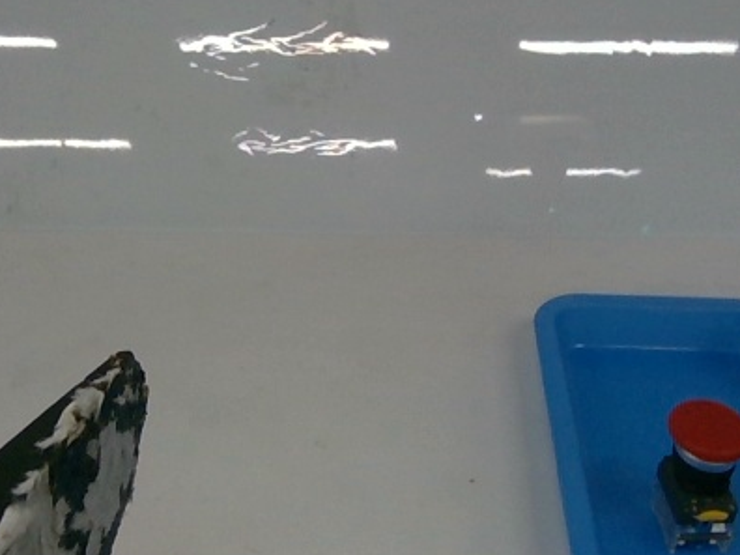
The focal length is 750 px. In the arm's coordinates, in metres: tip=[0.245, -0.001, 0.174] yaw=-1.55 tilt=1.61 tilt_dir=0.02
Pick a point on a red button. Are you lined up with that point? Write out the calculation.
Red button: at (705, 469)
Spot straight below the gripper: below the picture
Offset right in the picture ≈ 0.143 m
Offset up in the picture ≈ 0.168 m
Picture right, in the arm's axes = (cos(yaw), sin(yaw)) = (cos(-1.55), sin(-1.55)) = (0.021, -1.000)
Picture up, in the arm's axes = (-sin(yaw), cos(yaw)) = (1.000, 0.021)
Move = offset right × picture right + offset up × picture up = 0.143 × (0.021, -1.000) + 0.168 × (1.000, 0.021) = (0.171, -0.139) m
New position = tip + move = (0.245, -0.001) + (0.171, -0.139) = (0.416, -0.140) m
Distance to move = √(0.171² + (-0.139)²) = 0.220 m
Lined up (within 0.02 m)? 0.220 ≥ 0.02, so no
